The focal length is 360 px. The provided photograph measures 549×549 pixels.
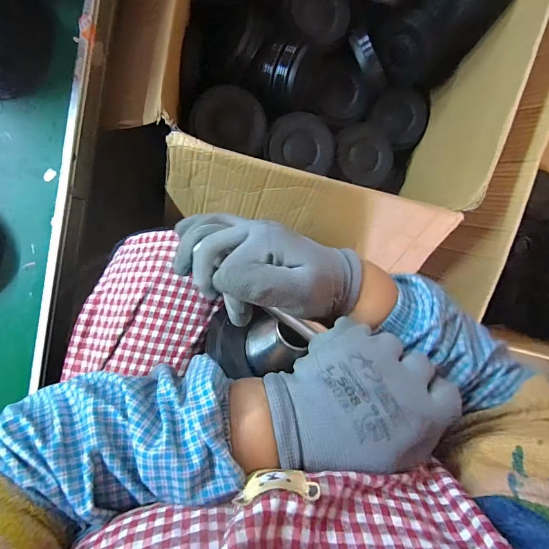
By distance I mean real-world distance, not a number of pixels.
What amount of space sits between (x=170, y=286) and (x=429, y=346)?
228 millimetres

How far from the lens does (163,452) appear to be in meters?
0.21

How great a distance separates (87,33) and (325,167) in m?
0.40

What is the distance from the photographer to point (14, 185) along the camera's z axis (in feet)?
1.26

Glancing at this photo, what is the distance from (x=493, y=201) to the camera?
0.59 m

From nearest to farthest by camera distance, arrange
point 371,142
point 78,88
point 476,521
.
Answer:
point 476,521
point 78,88
point 371,142

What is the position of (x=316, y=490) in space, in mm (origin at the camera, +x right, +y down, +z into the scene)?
(22, 116, 201)

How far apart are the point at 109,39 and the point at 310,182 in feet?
1.25

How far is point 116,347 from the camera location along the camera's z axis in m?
0.34

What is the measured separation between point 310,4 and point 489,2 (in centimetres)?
27.8

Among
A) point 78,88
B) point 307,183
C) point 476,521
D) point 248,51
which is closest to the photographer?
point 476,521

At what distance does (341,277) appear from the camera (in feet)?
0.89

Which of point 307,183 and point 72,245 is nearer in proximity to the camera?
point 307,183

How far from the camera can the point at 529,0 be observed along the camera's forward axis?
20.68 inches

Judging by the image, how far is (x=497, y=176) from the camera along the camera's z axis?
59.4 cm

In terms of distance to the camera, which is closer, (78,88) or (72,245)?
(78,88)

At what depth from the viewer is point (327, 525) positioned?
207mm

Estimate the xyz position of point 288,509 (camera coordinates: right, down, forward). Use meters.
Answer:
(0.007, 0.122, 0.194)

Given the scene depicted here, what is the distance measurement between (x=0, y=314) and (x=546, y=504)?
52.1 centimetres

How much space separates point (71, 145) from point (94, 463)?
33.7 cm

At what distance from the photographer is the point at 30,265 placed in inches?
15.64

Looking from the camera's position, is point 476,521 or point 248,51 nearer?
point 476,521

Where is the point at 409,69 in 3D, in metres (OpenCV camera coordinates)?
(0.239, -0.368, 0.639)
